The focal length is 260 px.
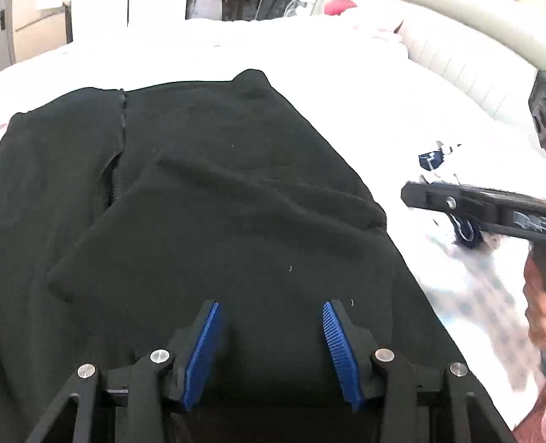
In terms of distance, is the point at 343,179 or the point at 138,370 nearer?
the point at 138,370

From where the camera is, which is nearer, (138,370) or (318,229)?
(138,370)

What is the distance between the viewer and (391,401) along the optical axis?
0.169 ft

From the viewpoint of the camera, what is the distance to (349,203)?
0.710 ft

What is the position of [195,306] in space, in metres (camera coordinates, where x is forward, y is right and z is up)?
(0.151, -0.048, -0.052)

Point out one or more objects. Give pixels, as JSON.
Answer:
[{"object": "black garment", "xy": [201, 220]}]

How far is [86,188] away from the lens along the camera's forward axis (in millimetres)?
205

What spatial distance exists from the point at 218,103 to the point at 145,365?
0.339 metres

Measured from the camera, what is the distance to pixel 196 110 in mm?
314

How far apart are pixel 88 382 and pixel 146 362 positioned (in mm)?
22

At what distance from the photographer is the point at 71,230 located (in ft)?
0.571

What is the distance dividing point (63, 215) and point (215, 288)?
0.539 feet

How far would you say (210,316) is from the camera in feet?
0.333

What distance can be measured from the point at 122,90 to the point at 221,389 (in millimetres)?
435

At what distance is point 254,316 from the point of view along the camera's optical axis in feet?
0.492

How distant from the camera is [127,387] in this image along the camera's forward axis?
5.9 centimetres

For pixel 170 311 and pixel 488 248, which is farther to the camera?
pixel 488 248

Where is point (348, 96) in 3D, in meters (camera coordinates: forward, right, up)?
(0.449, 0.144, 0.244)
